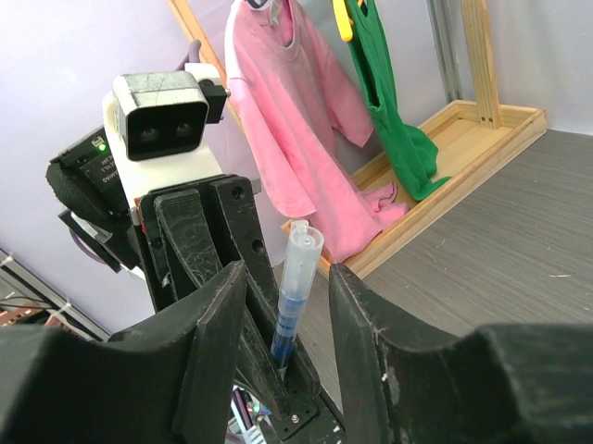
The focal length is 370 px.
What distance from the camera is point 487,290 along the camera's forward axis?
0.558 m

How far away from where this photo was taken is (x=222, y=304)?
98mm

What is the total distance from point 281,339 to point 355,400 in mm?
75

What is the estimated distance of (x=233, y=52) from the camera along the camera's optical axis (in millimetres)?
434

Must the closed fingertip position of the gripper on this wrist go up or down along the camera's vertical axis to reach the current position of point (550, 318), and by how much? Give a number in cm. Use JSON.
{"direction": "down", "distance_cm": 10.8}

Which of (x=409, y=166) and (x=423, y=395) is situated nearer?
(x=423, y=395)

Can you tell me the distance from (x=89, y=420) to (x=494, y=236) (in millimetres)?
696

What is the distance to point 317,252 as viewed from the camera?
12.2cm

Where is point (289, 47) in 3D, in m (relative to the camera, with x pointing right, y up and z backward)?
(-0.003, 0.290, -0.587)

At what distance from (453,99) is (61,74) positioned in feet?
2.849

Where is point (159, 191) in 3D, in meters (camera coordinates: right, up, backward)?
(-0.071, 0.019, -0.196)

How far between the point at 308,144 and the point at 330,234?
149mm

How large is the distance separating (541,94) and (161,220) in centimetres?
86.0

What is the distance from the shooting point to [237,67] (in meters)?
0.431

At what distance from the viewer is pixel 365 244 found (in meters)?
0.657

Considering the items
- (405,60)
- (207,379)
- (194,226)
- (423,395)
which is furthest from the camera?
(405,60)

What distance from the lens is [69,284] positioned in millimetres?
694

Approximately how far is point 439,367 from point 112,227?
28.5cm

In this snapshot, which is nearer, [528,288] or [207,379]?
[207,379]

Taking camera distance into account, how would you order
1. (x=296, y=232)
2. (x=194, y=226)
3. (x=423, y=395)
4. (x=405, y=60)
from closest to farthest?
(x=423, y=395) → (x=296, y=232) → (x=194, y=226) → (x=405, y=60)

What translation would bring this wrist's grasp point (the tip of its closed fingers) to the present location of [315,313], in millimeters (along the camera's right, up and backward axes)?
(46, -143, -525)

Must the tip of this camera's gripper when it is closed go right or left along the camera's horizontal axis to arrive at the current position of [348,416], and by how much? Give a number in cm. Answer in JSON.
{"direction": "right", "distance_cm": 1.7}

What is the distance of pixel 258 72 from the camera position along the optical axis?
18.19 inches

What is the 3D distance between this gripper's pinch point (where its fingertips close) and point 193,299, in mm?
55

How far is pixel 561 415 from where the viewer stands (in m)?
0.029

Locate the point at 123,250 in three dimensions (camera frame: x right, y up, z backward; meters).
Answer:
(-0.143, -0.020, -0.308)

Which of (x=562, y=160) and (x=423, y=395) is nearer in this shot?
(x=423, y=395)
